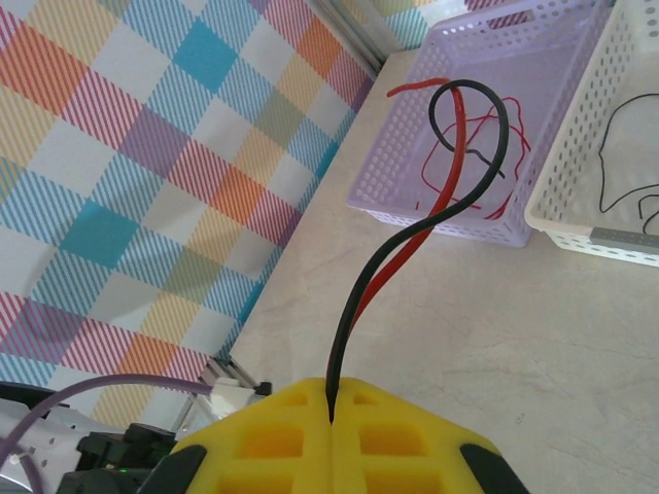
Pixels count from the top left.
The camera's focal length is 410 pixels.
[request] Which of these two is further from the camera: pixel (x=275, y=246), pixel (x=90, y=301)? Answer in JSON.
[reply] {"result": "pixel (x=275, y=246)"}
[request] Tell me how far into the scene pixel (x=621, y=459) sits, measured from the camera. [cm] Answer in JSON.
[reply] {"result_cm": 33.8}
[request] i need the depth for pixel (x=220, y=327)
[cm] Answer in JSON.
[reply] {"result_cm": 81.8}
[request] distance from pixel (x=432, y=168) to pixel (x=275, y=246) (cm)? Answer in JSON.
[reply] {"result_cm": 37.8}
[request] Is pixel (x=432, y=168) further away from the camera than pixel (x=323, y=442)? Answer in JSON.
[reply] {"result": true}
[request] Camera distance of pixel (x=403, y=466) (cm)? Answer in JSON.
[reply] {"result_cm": 5.9}
